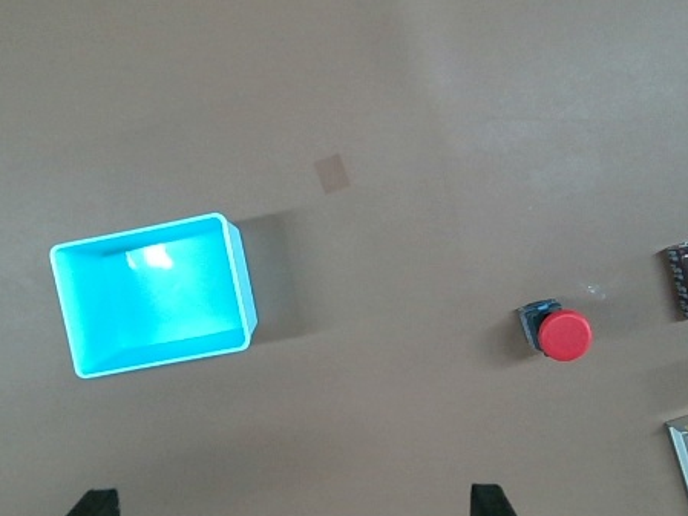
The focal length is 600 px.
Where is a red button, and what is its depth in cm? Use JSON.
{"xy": [564, 331], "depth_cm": 43.6}
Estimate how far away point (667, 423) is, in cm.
50.8
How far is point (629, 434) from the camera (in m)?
0.512
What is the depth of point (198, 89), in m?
0.516
